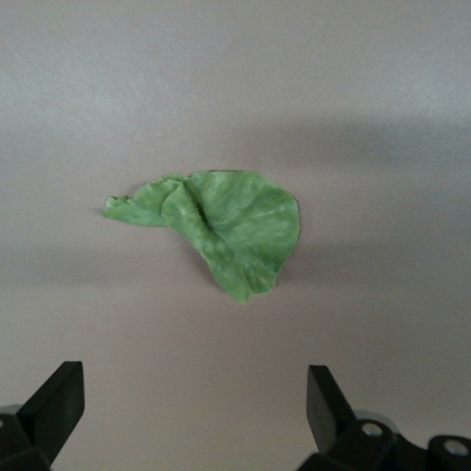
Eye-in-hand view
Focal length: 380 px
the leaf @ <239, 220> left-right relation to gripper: right
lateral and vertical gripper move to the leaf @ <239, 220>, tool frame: 0.025 m to the right; 0.066 m up
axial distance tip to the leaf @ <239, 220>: 0.134 m
